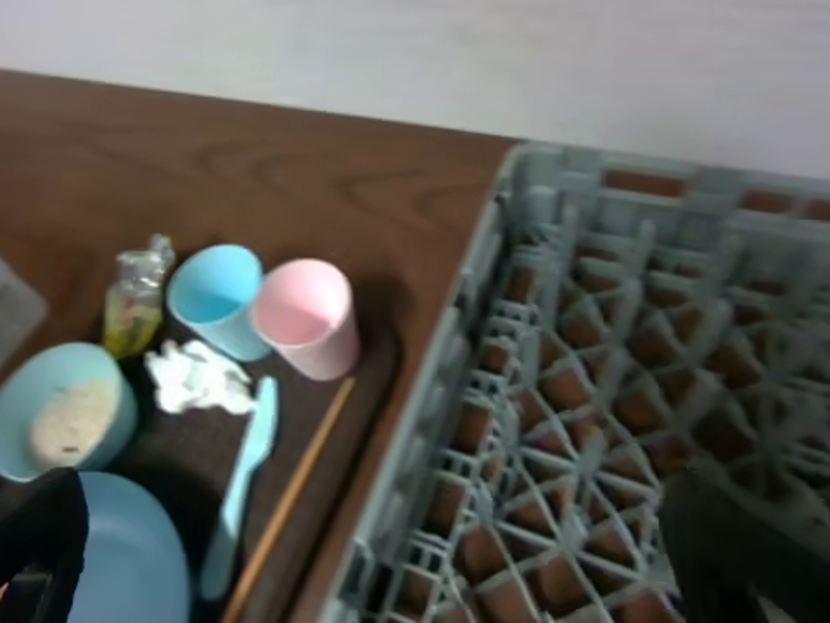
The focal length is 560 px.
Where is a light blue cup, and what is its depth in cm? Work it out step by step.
Position in the image: (215, 284)
Edge pixels: (211, 247), (220, 351)
Size in the image = sqrt((220 - 211)^2 + (351 - 247)^2) = 104 px
Physical size: about 8.5 cm
Distance = focal length * physical size / size in the image = 560 * 8.5 / 104 = 45.8 cm
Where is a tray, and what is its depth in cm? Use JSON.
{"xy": [687, 321], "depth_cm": 42.9}
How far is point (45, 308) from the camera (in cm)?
58.0
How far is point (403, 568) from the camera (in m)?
0.377
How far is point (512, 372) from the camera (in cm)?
43.7
